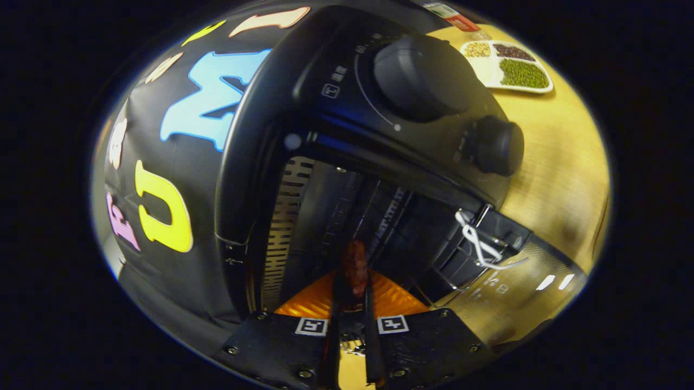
point x=401, y=312 camera depth (cm): 7.3
dist point x=401, y=312 to point x=404, y=175 (cm): 8.2
direct distance point x=422, y=312–point x=248, y=163 (cm): 10.4
depth at point x=404, y=175 (cm): 6.8
direct distance point x=368, y=305–point x=219, y=153 (cm): 44.1
